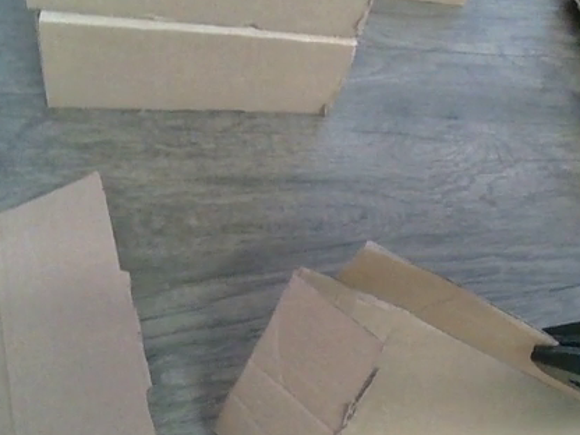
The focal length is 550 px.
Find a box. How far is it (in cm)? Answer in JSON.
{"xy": [102, 62], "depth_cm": 29.8}
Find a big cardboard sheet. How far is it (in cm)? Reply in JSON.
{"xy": [3, 352], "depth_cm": 24.7}
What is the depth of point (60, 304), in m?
0.249
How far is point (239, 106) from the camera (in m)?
0.360
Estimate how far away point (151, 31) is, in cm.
28.8
